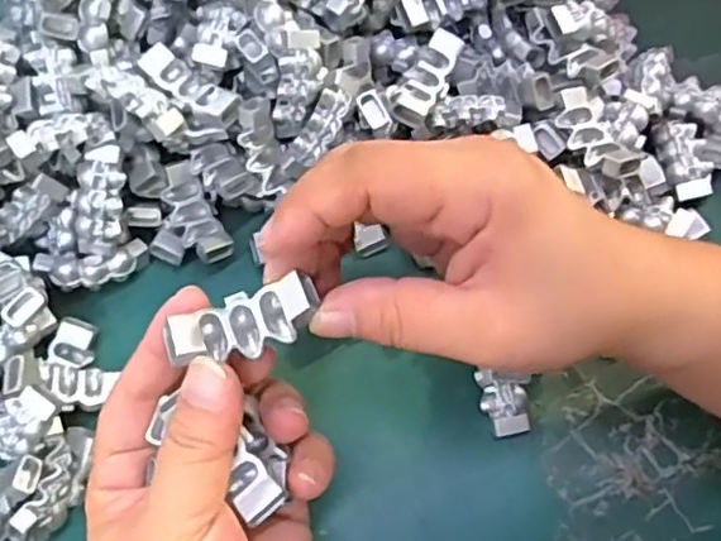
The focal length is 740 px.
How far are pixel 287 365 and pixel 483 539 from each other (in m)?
0.109

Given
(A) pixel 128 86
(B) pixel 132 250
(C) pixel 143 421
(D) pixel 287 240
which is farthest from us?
(B) pixel 132 250

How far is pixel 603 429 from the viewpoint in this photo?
312 millimetres

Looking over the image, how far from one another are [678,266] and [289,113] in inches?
6.59

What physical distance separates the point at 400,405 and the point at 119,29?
206mm

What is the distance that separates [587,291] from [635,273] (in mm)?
22

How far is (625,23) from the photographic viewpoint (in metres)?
0.373

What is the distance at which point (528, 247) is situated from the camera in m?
0.208

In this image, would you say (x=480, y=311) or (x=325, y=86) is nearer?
(x=480, y=311)

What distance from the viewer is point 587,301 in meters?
0.214

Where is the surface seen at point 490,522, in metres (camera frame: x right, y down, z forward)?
(0.053, 0.103, 0.301)

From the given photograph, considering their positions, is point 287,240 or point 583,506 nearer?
point 287,240

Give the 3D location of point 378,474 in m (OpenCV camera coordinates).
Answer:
(0.008, 0.085, 0.307)

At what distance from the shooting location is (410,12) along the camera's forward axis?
0.334 meters

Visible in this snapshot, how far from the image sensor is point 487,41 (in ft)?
1.158

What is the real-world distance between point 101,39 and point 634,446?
28.1cm

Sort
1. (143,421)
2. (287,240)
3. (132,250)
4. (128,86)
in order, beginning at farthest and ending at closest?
(132,250) > (128,86) > (143,421) > (287,240)

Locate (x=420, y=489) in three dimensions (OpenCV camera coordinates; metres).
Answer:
(0.025, 0.090, 0.304)

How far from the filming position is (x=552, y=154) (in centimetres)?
31.8

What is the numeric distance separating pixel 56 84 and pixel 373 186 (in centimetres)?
17.4

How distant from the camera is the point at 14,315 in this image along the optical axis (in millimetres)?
284

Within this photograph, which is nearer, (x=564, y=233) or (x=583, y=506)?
(x=564, y=233)

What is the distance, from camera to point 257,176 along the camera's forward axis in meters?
0.319
